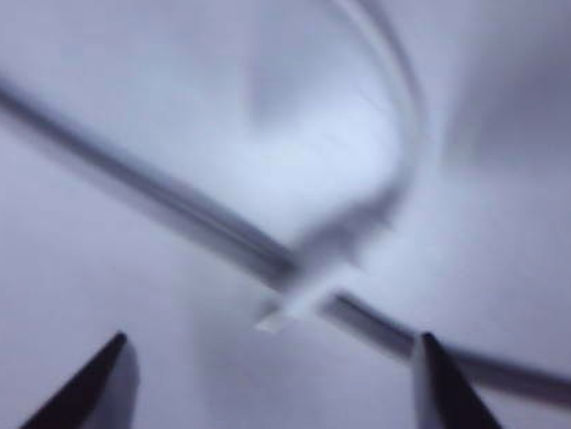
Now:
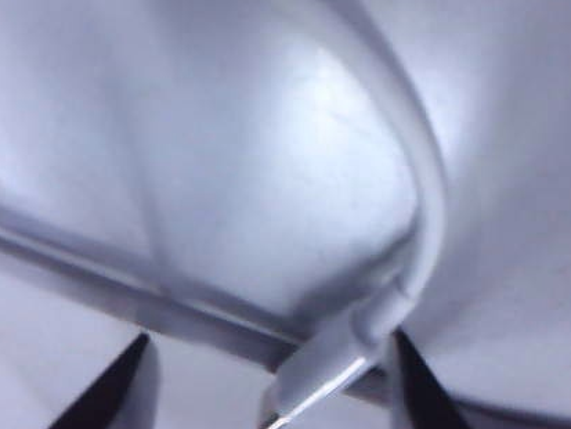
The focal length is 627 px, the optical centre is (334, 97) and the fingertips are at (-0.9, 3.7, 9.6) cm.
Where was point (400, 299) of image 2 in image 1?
[386, 230]
